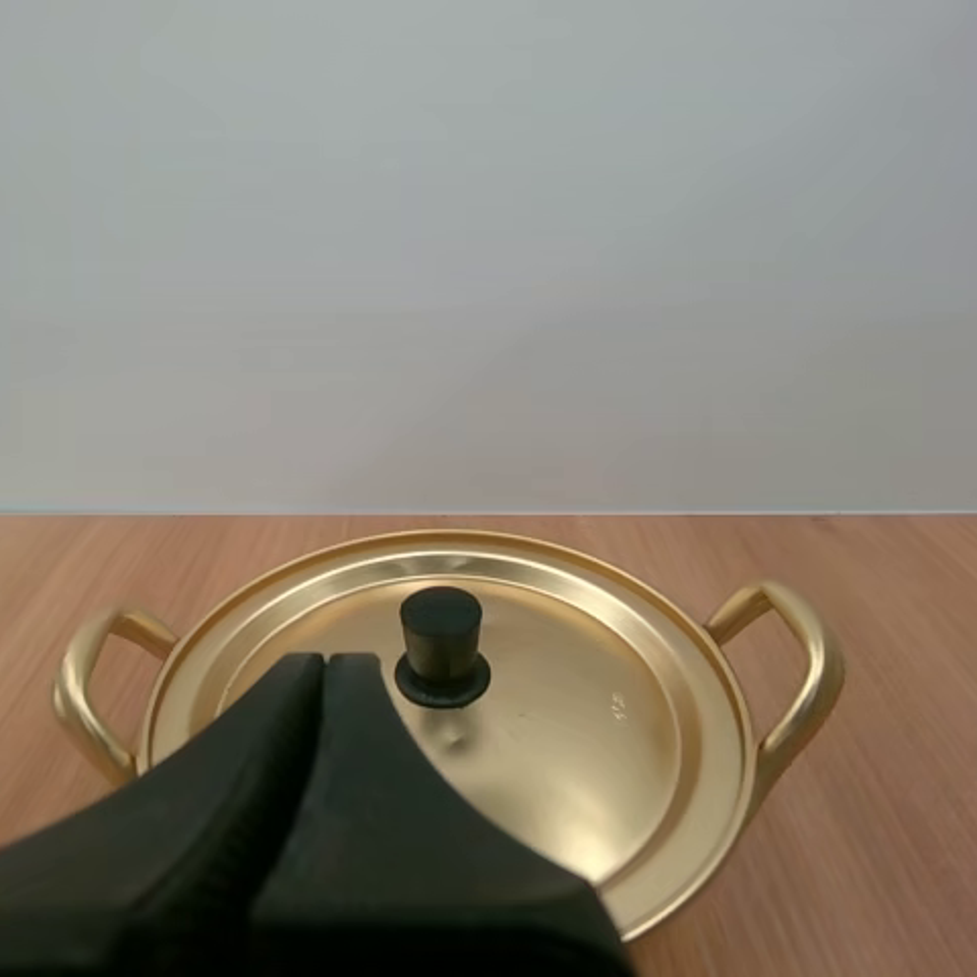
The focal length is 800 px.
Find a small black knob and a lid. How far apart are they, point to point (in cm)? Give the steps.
Small black knob: pixel (444, 672), depth ≈ 21.6 cm
Lid: pixel (607, 741), depth ≈ 21.2 cm
Offset in the image plane ≈ 4.7 cm
Depth offset = 21.6 - 21.2 = 0.4 cm
Total distance = √(offset in the image plane² + depth offset²) = √(4.7² + 0.4²) = 4.7 cm
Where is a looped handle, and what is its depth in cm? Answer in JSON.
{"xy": [100, 743], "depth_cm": 20.6}
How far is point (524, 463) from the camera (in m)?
0.434
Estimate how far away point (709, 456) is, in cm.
42.7
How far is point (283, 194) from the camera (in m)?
0.362
